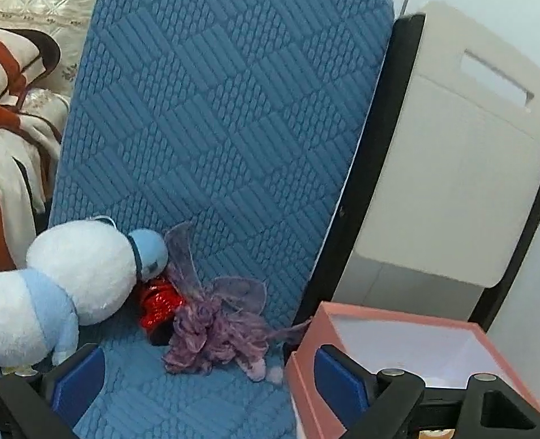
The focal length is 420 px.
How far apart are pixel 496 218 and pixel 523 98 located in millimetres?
181

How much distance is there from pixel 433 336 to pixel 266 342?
270 millimetres

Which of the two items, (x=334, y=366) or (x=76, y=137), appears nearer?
(x=334, y=366)

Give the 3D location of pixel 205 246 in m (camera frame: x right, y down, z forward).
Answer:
(-0.087, 0.035, 0.578)

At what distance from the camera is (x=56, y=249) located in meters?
0.464

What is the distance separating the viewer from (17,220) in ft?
1.740

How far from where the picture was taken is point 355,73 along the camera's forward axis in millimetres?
509

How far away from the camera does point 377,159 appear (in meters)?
0.511

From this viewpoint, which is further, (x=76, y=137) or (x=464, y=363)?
(x=464, y=363)

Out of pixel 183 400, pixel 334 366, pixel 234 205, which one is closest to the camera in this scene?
pixel 334 366

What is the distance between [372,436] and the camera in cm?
7.2

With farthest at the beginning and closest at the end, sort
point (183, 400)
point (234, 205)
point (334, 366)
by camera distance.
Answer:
point (234, 205) > point (183, 400) > point (334, 366)

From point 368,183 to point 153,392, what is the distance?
1.187 ft

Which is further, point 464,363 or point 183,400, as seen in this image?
point 464,363

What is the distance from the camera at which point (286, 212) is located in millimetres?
567

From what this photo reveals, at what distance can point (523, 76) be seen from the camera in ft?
1.653

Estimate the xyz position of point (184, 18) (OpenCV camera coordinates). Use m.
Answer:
(-0.096, -0.245, 0.476)

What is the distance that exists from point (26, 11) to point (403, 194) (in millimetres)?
900

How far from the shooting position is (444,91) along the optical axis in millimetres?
493

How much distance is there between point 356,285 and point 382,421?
1129 mm

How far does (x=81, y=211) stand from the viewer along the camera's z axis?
54.3cm

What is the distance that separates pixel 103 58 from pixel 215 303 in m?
0.350

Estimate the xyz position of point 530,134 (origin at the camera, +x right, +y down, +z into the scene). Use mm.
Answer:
(377, -128, 531)
